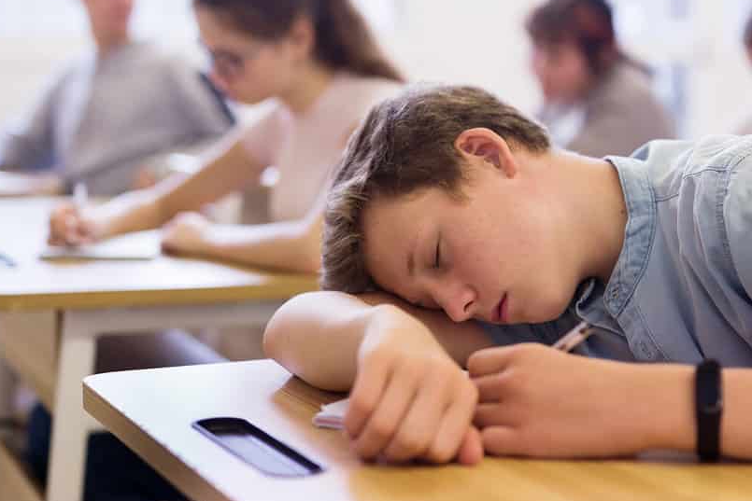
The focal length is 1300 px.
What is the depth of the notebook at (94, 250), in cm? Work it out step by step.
Edges: (44, 247), (160, 247)
Actual size: about 19.3 cm
Size in the image = 160 - 44 = 116 px
Distance from the camera = focal length * actual size / size in the image = 1300 * 19.3 / 116 = 216.3 cm
